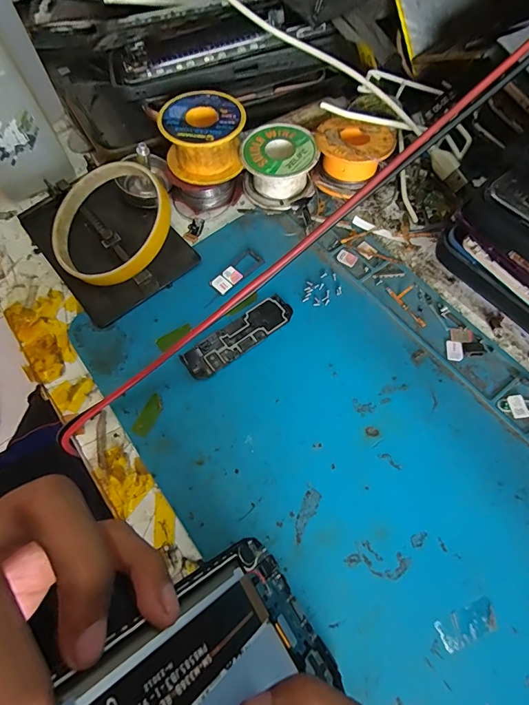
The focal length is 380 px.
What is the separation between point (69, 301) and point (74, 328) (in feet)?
0.074

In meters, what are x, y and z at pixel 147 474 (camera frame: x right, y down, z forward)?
(-0.062, 0.064, 0.202)

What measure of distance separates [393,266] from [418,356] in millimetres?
65

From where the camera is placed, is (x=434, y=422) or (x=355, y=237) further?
(x=355, y=237)

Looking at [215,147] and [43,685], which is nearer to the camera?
[43,685]

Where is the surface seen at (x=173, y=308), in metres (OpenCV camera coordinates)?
(-0.058, -0.028, 0.244)

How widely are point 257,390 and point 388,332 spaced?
0.087 metres

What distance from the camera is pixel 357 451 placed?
203mm

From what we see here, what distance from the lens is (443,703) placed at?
15.9cm

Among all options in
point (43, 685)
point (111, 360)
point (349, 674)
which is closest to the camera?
point (43, 685)

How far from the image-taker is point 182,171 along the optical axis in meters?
0.256

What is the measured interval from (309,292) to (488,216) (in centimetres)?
10.3

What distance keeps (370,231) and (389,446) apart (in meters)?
0.146

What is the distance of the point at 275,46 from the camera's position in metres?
0.262

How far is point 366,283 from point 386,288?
1.3 centimetres

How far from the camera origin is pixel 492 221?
0.193 metres

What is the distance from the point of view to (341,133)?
26.1cm

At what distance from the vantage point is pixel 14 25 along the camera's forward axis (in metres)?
0.266

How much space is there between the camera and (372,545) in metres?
0.184

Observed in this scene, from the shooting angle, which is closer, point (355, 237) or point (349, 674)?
point (349, 674)

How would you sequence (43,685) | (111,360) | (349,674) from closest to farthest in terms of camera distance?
1. (43,685)
2. (349,674)
3. (111,360)

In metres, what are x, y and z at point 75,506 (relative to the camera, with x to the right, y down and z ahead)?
(-0.054, 0.044, 0.109)

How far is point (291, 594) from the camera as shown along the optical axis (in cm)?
17.2
